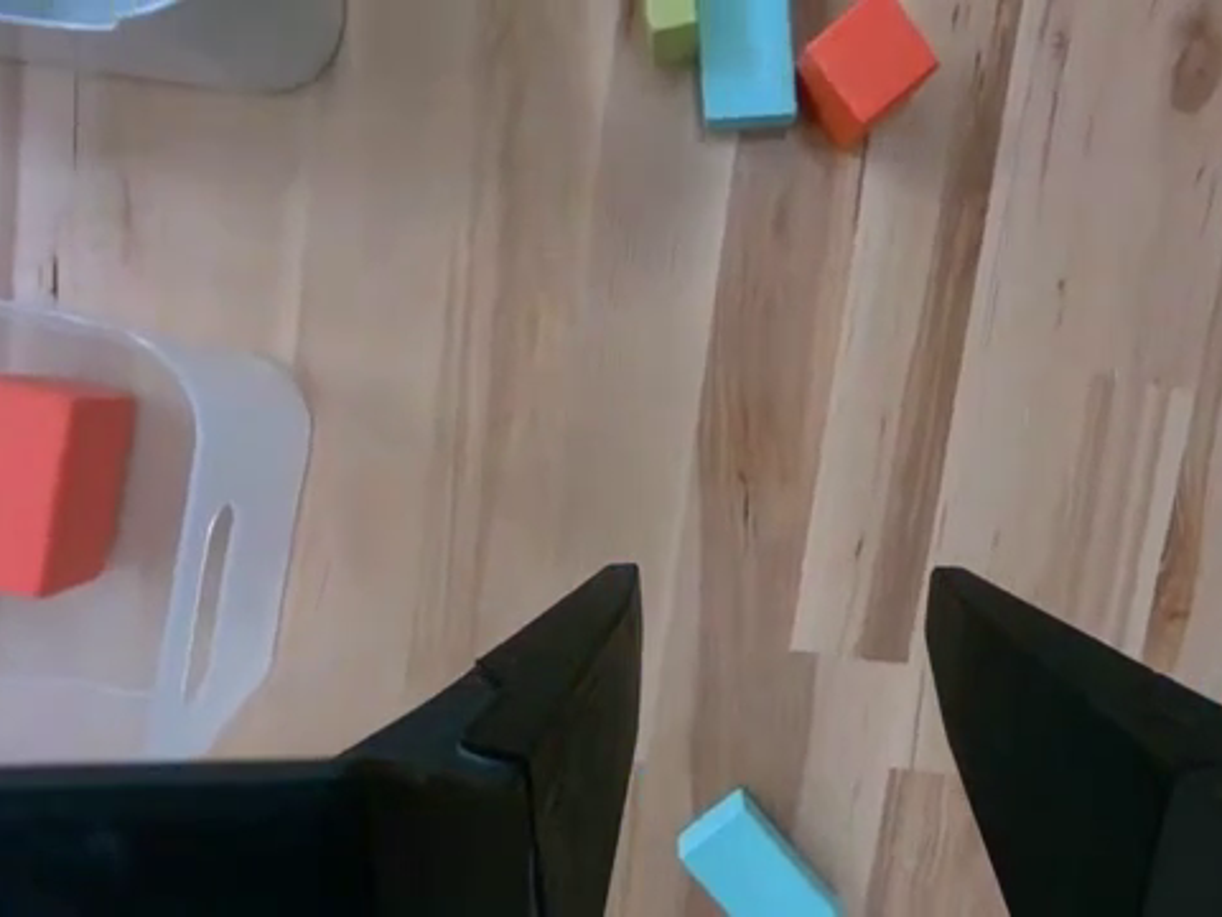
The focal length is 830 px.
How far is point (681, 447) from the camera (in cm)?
28.4
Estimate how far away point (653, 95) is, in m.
0.270
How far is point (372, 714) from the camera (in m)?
0.286
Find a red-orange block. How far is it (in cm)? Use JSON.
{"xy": [44, 431], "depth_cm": 23.4}
